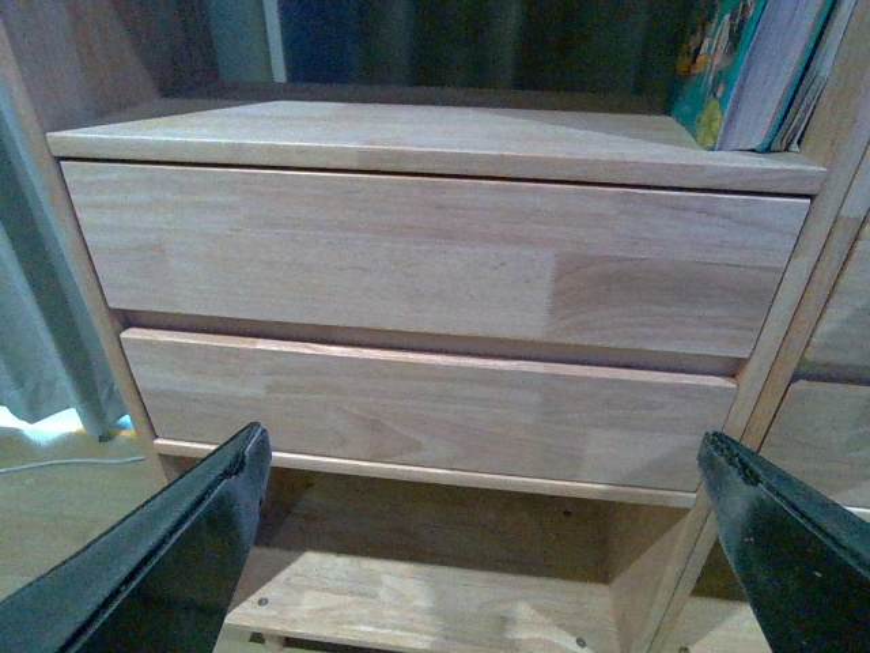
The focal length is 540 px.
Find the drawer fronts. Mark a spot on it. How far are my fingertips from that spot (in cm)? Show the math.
Where the fingertips would meet: at (482, 448), depth ≈ 10.2 cm
Drawer fronts: at (435, 260), depth ≈ 41.7 cm
Forward = object depth - fingertip depth = 41.7 - 10.2 = 31.5 cm
Right of the fingertips ≈ -0.8 cm
Down from the fingertips ≈ -7.8 cm
Total distance = √(forward² + right² + down²) = √(31.5² + (-0.8)² + (-7.8)²) = 32.5 cm
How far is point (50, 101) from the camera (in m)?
0.414
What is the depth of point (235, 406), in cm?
53.1
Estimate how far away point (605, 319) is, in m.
0.427
